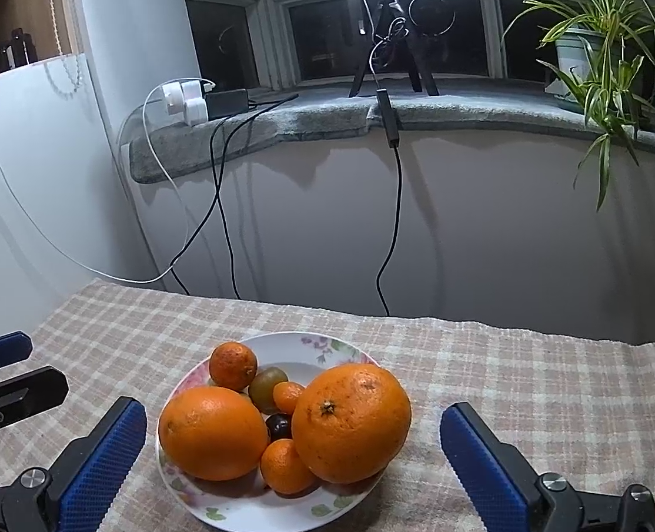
> How far is the surface at <554, 242> from me, looking through this camera?
A. 24.5 centimetres B. 40.8 centimetres
B
> Please estimate how far the white floral plate near <265, 524> lies from the dark plum near <280, 427>.
A. 16.3 centimetres B. 3.6 centimetres C. 7.7 centimetres
C
> Hey, which is nearer the camera, the dark plum near <280, 427> or the surface at <259, 309>?
A. the surface at <259, 309> B. the dark plum near <280, 427>
B
> camera distance: the greenish tomato near <268, 388> less than the white floral plate near <265, 524>?
A. Yes B. No
B
> Work out how far the surface at <223, 304> is from the camera's viewpoint.
A. 24.5 centimetres B. 42.2 centimetres
B
> Calculate the distance from the greenish tomato near <268, 388> to the surface at <356, 501>.
A. 11.7 centimetres B. 22.8 centimetres
A
